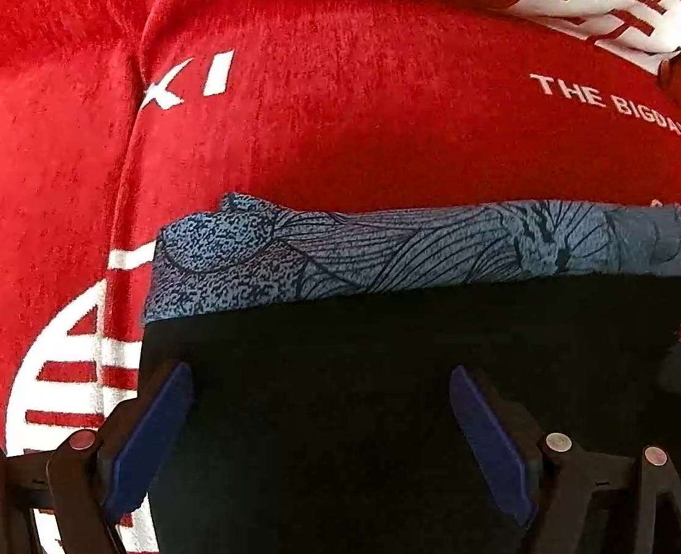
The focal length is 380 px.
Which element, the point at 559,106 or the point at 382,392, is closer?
the point at 382,392

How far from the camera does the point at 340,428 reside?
0.10 m

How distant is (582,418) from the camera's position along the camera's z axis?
103mm

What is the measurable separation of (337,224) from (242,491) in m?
0.09

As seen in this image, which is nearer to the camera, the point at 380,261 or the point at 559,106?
the point at 380,261

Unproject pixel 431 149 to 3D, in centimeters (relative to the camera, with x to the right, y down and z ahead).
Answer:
(5.6, -7.7, 21.6)

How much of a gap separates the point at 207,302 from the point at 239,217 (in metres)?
0.03

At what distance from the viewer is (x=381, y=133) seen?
21.6cm

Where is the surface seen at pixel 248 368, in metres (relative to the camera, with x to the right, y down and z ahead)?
(-0.026, 0.026, 0.103)

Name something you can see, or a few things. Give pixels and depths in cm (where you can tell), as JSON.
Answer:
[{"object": "red sofa cover", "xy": [378, 103], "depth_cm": 22.2}, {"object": "pants", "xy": [378, 364], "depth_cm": 10.6}, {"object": "blue-grey leaf-print band", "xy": [427, 249]}]

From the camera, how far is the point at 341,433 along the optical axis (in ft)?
0.32

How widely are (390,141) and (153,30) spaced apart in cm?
20.6

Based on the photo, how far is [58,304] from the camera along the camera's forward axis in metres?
0.17

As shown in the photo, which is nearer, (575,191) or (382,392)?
(382,392)

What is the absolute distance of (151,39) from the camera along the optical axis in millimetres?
225

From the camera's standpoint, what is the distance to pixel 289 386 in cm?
10.2

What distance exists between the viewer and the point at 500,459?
0.07 m

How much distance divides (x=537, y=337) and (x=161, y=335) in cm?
12.0
